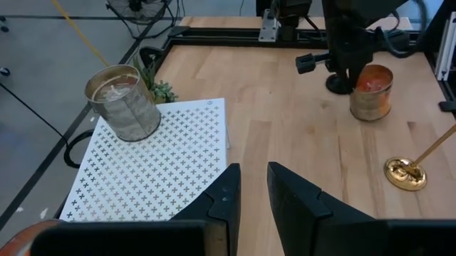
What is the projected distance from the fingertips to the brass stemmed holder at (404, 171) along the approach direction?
approx. 26.6 centimeters
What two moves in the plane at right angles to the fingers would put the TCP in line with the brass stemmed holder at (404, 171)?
right by 30.3 centimeters and down by 15.6 centimeters
